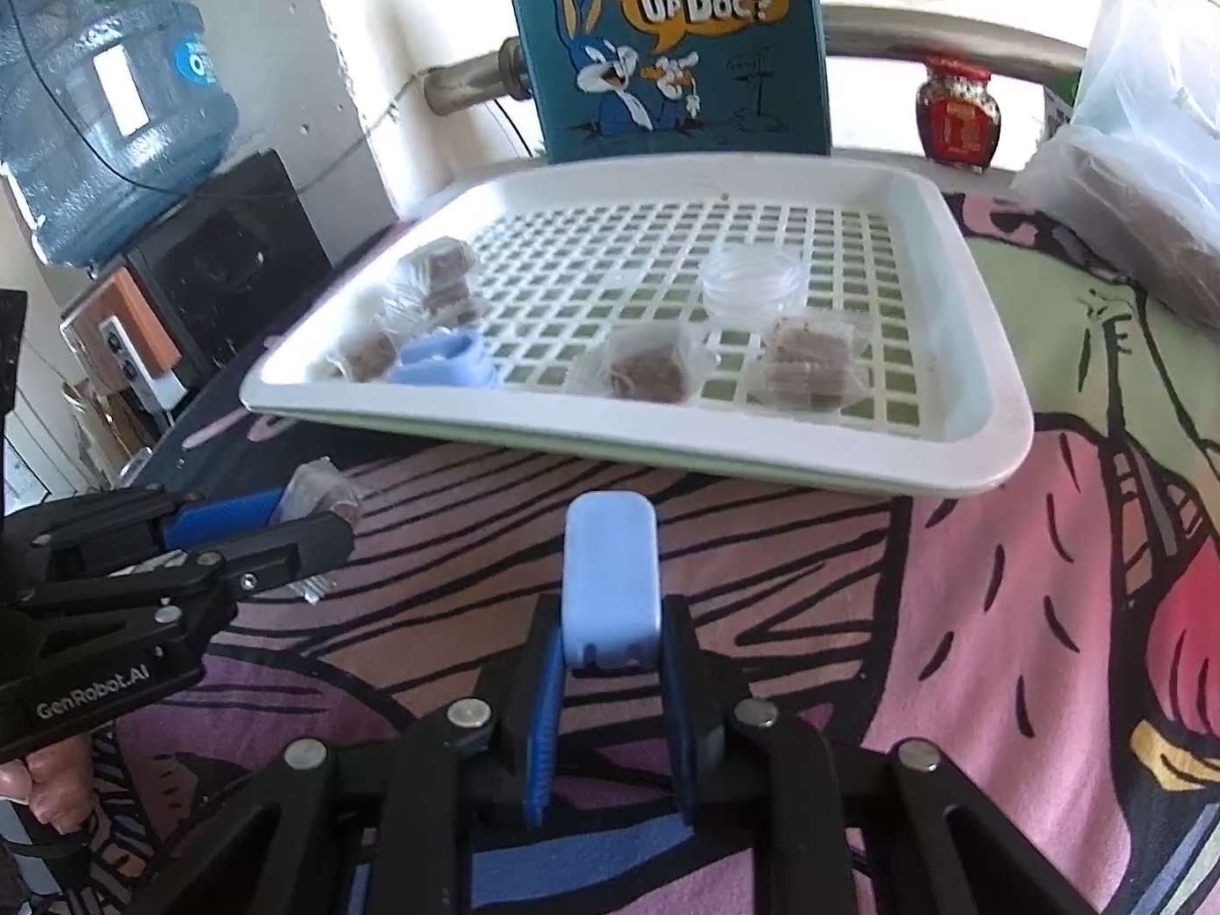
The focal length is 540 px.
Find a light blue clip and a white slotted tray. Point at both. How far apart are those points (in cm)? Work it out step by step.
Light blue clip: pixel (611, 599), depth ≈ 10.8 cm
White slotted tray: pixel (591, 246), depth ≈ 28.5 cm
Gap across the image ≈ 15.2 cm
Depth gap = 28.5 - 10.8 = 17.7 cm
Straight-line distance = √(gap across the image² + depth gap²) = √(15.2² + 17.7²) = 23.3 cm
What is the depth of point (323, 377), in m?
0.250
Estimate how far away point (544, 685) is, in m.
0.089
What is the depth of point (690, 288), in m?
0.232
